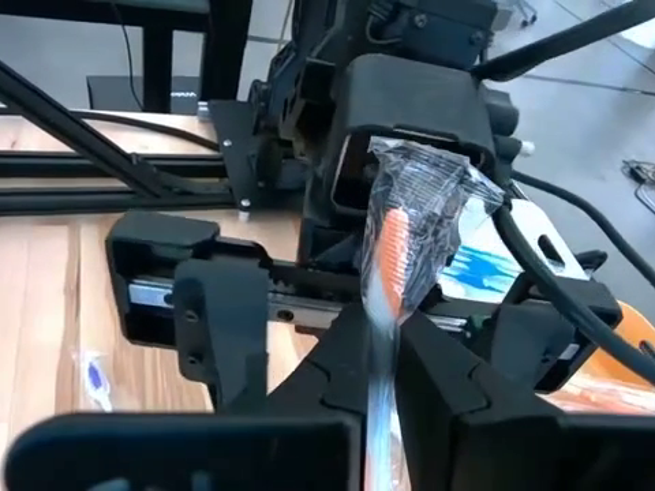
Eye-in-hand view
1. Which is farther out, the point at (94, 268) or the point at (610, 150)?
point at (610, 150)
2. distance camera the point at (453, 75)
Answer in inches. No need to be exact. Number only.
6
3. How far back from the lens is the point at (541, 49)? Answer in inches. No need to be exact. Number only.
6
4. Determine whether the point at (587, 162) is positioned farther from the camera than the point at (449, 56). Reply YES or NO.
YES
